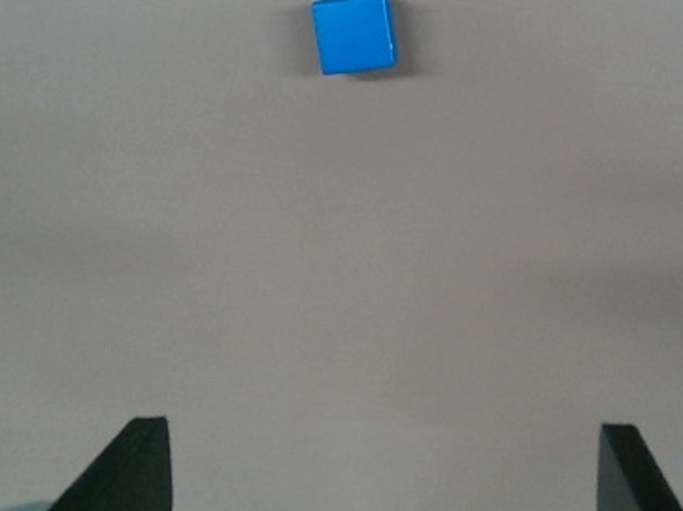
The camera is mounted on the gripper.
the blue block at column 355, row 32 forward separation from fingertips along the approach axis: 34.1 cm
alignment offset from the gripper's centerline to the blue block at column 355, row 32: left: 4.3 cm / up: 11.6 cm
